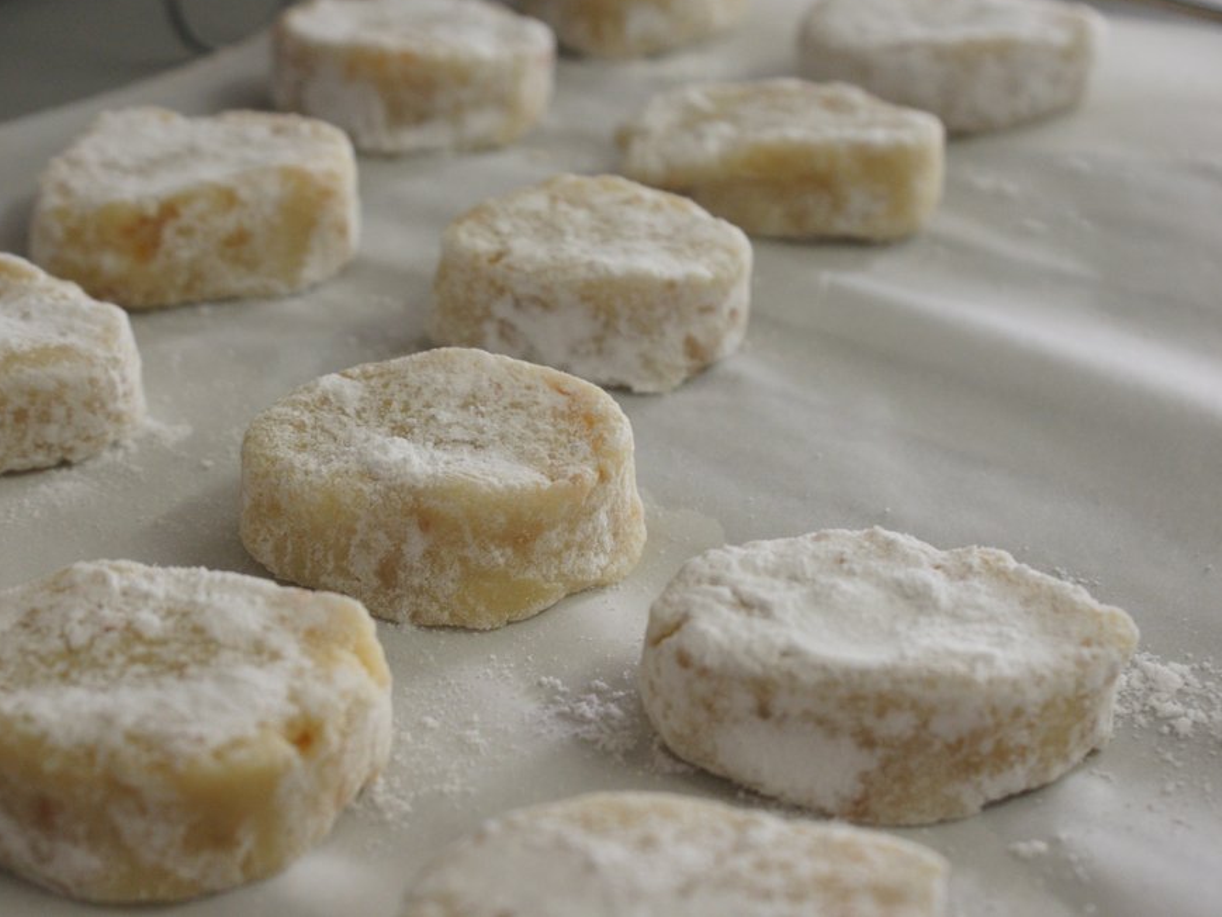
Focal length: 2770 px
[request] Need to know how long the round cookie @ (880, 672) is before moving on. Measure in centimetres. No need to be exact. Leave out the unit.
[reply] 5
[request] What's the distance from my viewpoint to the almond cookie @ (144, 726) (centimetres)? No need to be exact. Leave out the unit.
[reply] 27
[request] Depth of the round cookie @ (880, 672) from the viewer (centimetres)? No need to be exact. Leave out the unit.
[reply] 28
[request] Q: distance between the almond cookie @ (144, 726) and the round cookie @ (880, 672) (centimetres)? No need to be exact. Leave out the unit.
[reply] 7
